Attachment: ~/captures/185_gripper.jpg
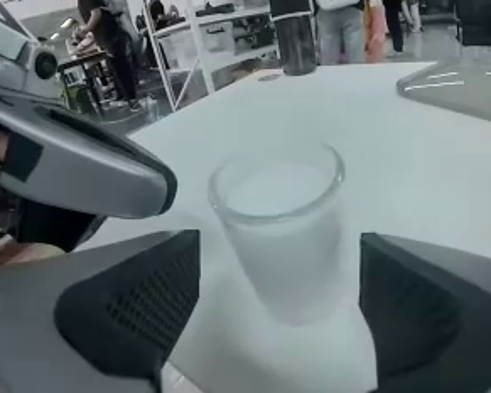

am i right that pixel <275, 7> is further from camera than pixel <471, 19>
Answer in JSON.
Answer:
{"result": false}
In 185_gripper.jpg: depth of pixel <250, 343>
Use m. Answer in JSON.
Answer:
{"result_m": 0.144}
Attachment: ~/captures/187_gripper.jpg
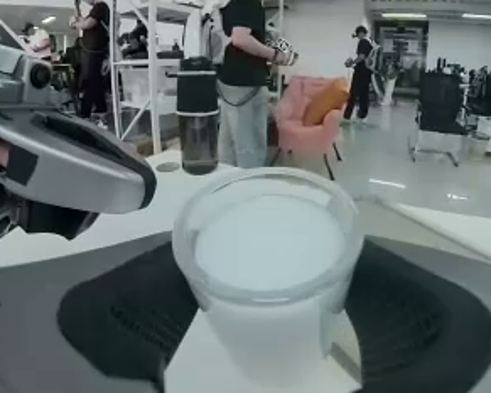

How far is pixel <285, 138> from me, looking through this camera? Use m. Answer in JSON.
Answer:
{"result_m": 2.370}
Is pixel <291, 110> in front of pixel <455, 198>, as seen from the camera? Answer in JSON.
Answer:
{"result": false}
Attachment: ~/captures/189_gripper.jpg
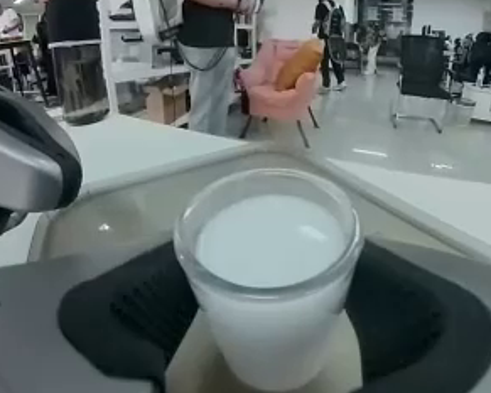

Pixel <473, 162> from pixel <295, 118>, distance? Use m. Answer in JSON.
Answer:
{"result_m": 1.573}
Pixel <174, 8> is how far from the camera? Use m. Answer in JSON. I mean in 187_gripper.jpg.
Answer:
{"result_m": 1.560}
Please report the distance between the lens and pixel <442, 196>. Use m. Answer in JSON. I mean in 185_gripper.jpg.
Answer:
{"result_m": 0.171}
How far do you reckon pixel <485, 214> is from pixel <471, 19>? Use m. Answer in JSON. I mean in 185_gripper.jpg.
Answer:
{"result_m": 3.149}
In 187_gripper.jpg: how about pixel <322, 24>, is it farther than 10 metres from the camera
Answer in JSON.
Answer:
{"result": false}
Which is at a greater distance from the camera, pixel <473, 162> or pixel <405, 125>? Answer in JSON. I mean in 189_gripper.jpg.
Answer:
{"result": "pixel <405, 125>"}
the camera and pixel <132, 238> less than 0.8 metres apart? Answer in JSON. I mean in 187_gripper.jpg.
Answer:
{"result": true}
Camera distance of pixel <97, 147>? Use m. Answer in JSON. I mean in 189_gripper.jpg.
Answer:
{"result_m": 0.335}
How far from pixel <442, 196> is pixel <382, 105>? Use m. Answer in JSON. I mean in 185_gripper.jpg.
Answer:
{"result_m": 0.196}
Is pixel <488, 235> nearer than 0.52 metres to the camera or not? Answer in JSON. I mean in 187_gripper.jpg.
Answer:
{"result": true}
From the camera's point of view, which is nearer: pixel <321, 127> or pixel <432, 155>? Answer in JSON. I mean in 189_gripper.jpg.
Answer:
{"result": "pixel <432, 155>"}
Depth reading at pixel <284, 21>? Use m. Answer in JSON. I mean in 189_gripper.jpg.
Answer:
{"result_m": 4.321}
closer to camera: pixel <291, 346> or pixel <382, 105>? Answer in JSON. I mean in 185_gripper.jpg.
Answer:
{"result": "pixel <291, 346>"}
